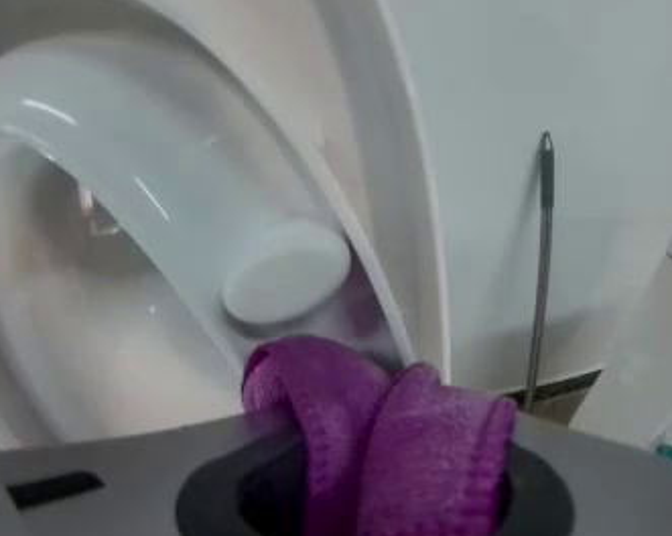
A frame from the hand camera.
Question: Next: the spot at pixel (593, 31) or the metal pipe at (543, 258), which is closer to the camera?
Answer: spot at pixel (593, 31)

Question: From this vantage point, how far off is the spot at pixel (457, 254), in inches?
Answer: 20.9

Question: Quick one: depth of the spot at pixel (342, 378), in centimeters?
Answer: 9.4

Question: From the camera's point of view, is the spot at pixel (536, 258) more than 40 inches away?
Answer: no

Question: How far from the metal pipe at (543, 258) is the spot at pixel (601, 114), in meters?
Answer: 0.282

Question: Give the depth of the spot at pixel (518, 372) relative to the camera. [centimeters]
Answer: 72.7

